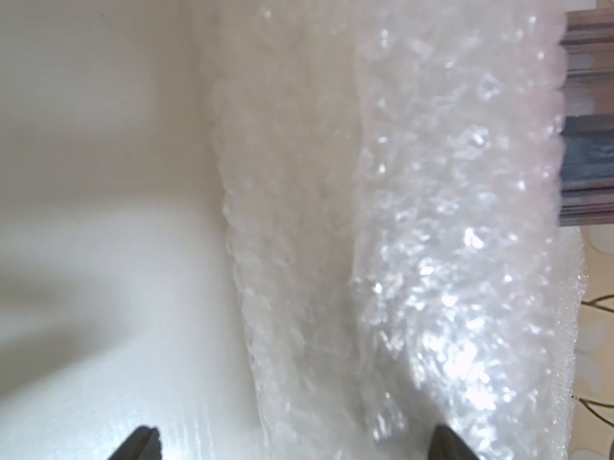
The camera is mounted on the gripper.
### Next: depth of the spot at pixel x=577, y=299 minus depth of the spot at pixel x=71, y=281.
(1) 25.8 centimetres
(2) 38.0 centimetres
(2) 38.0 centimetres

### Give me the depth of the spot at pixel x=32, y=117.
(1) 9.2 centimetres
(2) 6.3 centimetres
(3) 4.3 centimetres
(4) 3.0 centimetres
(1) 9.2 centimetres

### closest to cam between the spot at pixel x=3, y=191 and the spot at pixel x=174, y=358?
(1) the spot at pixel x=3, y=191
(2) the spot at pixel x=174, y=358
(1) the spot at pixel x=3, y=191

### Depth estimate for the spot at pixel x=107, y=78, please.
(1) 6.9 centimetres
(2) 22.6 centimetres
(3) 15.2 centimetres
(4) 10.2 centimetres
(4) 10.2 centimetres

